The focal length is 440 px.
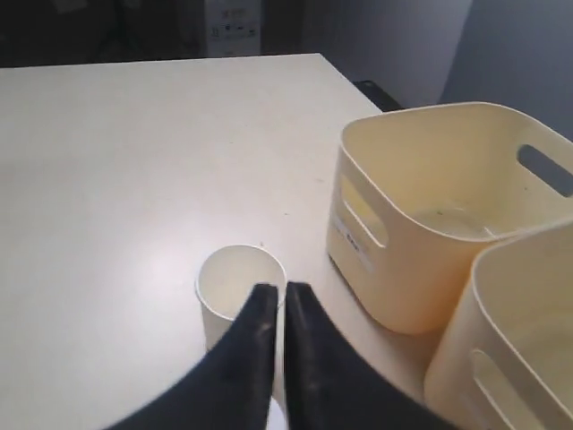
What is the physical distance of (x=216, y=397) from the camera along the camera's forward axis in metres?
0.066

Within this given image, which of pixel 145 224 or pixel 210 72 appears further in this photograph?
pixel 210 72

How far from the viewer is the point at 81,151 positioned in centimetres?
59.5

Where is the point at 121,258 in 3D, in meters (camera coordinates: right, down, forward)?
(-0.169, 0.064, 0.458)

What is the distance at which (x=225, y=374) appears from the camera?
0.243ft

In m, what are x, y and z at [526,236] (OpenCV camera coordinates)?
(0.186, 0.030, 0.344)

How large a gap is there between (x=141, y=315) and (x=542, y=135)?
46.4cm

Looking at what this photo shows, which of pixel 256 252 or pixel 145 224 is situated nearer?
pixel 256 252

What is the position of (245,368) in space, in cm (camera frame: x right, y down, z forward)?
(-0.7, 2.9, 7.6)

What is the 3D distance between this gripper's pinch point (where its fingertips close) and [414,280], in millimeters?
271

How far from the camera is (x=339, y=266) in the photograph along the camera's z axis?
1.545 feet

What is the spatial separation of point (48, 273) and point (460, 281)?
380 millimetres

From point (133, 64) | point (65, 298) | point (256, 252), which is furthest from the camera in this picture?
point (133, 64)

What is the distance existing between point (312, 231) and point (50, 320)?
0.281 metres

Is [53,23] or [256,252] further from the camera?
[53,23]

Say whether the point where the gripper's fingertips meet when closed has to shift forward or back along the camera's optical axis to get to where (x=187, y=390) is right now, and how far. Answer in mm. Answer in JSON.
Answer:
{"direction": "back", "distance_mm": 51}

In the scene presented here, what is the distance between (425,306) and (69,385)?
299 millimetres

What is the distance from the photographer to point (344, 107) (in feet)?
2.577

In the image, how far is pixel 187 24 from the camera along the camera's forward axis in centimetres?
185.0

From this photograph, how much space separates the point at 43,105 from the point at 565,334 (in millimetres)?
743

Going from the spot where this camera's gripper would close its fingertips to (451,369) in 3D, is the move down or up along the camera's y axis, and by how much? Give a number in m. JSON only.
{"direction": "down", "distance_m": 0.093}

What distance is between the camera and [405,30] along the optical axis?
1287 millimetres

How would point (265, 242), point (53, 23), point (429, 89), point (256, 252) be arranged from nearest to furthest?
1. point (256, 252)
2. point (265, 242)
3. point (429, 89)
4. point (53, 23)

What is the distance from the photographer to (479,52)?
98.3cm

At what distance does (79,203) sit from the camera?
51.6 centimetres

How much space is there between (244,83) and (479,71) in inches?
21.31

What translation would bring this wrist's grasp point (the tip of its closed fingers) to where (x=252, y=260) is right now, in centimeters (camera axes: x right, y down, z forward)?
(-2.7, 2.2, 25.6)
